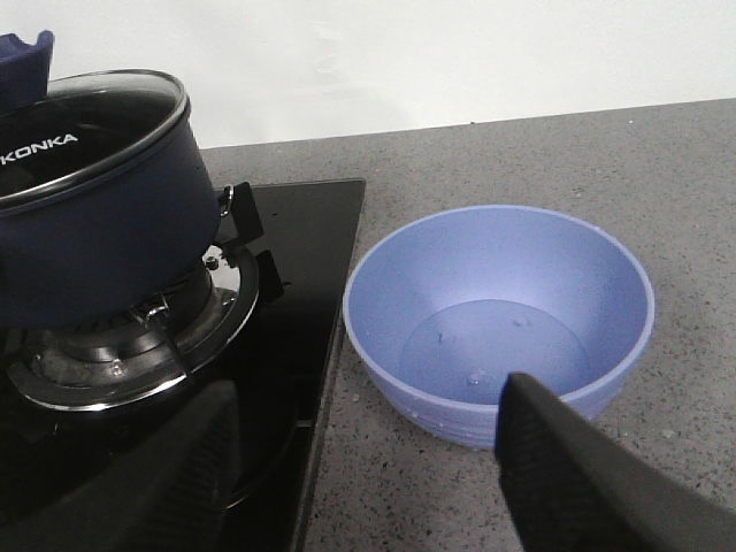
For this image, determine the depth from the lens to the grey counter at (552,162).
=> Around 50.3 cm
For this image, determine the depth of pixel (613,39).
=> Around 52.2 cm
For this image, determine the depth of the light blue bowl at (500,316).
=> Around 35.1 cm
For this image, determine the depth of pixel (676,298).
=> Around 35.7 cm
